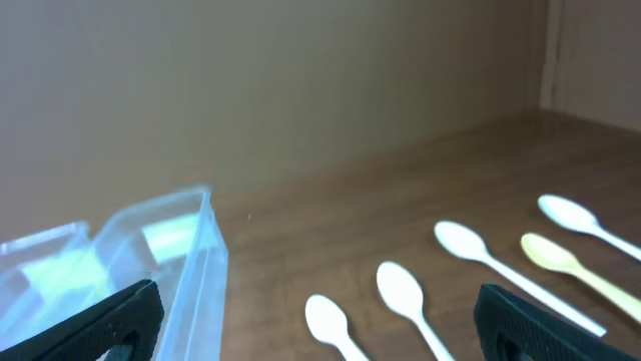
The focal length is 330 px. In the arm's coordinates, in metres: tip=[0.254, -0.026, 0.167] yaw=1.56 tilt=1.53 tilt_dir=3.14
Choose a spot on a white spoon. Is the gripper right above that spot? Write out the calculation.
White spoon: at (331, 321)
Going straight down, the gripper lands: below the image
Gap right in the image ≈ -0.027 m
Gap up in the image ≈ 0.142 m
Image right, in the arm's axes = (cos(yaw), sin(yaw)) = (cos(1.56), sin(1.56)) = (0.011, 1.000)
Image up, in the arm's axes = (-sin(yaw), cos(yaw)) = (-1.000, 0.011)
Move = gap right × image right + gap up × image up = -0.027 × (0.011, 1.000) + 0.142 × (-1.000, 0.011) = (-0.142, -0.025) m
Target = tip + move = (0.254, -0.026) + (-0.142, -0.025) = (0.112, -0.051) m
Distance to move = √((-0.142)² + (-0.025)²) = 0.144 m
Lined up (within 0.02 m)? 0.144 ≥ 0.02, so no
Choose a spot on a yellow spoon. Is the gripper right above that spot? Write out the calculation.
Yellow spoon: at (556, 255)
Going straight down, the gripper lands: below the image
Gap right in the image ≈ 0.195 m
Gap up in the image ≈ 0.174 m
Image right, in the arm's axes = (cos(yaw), sin(yaw)) = (cos(1.56), sin(1.56)) = (0.011, 1.000)
Image up, in the arm's axes = (-sin(yaw), cos(yaw)) = (-1.000, 0.011)
Move = gap right × image right + gap up × image up = 0.195 × (0.011, 1.000) + 0.174 × (-1.000, 0.011) = (-0.172, 0.197) m
Target = tip + move = (0.254, -0.026) + (-0.172, 0.197) = (0.082, 0.171) m
Distance to move = √((-0.172)² + 0.197²) = 0.262 m
Lined up (within 0.02 m)? 0.262 ≥ 0.02, so no
